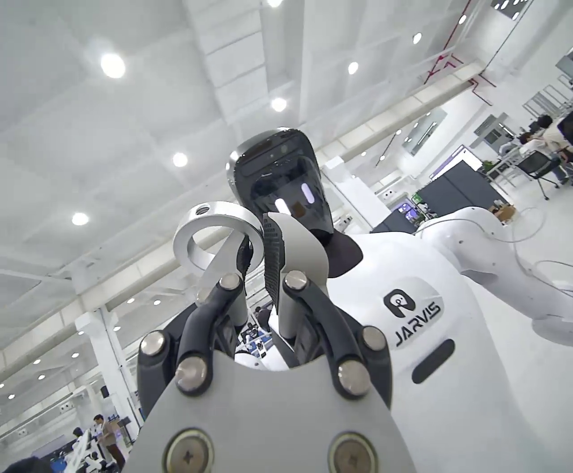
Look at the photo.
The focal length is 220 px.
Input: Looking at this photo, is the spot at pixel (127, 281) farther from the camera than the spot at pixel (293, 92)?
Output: Yep
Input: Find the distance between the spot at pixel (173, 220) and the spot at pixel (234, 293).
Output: 4.51 metres
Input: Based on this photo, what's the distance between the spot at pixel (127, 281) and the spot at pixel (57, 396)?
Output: 3.55 metres
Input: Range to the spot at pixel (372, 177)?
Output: 6.13 metres
